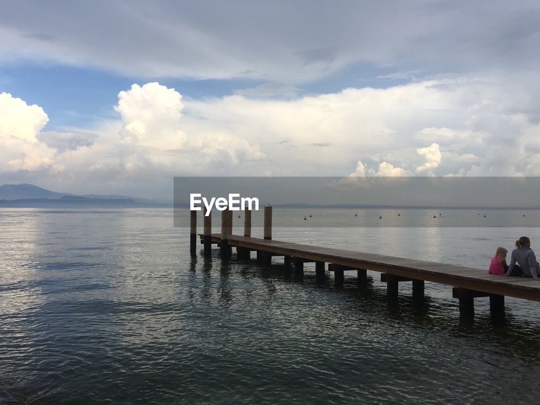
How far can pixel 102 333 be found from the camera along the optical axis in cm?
1217

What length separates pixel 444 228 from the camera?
241 feet

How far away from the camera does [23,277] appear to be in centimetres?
2155

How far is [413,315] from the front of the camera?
48.3 ft

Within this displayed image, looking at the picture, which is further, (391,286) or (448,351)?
(391,286)

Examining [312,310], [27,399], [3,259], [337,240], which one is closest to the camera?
[27,399]

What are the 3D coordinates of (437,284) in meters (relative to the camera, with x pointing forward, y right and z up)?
(20.04, 7.36, -3.62)

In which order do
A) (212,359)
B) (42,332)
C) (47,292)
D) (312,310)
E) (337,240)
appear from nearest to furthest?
(212,359)
(42,332)
(312,310)
(47,292)
(337,240)

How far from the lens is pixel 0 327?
42.1 ft

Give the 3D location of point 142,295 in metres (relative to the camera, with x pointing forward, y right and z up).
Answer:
(17.58, -4.94, -3.61)

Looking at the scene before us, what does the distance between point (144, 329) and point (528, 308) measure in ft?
41.3

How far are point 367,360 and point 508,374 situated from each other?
2854 millimetres

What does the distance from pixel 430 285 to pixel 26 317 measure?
15682 mm

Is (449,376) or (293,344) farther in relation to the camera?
(293,344)

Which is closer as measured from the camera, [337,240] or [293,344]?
[293,344]

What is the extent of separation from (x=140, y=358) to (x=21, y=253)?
2611 centimetres

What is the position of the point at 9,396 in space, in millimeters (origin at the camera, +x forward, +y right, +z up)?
(7963, -4606, -3435)

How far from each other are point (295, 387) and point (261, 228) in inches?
2478

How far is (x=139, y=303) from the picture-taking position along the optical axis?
52.6 ft

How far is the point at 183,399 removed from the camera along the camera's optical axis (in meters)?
8.19

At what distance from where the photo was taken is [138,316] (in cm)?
1410

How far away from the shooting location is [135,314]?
46.9 feet

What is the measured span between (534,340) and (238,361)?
25.8ft
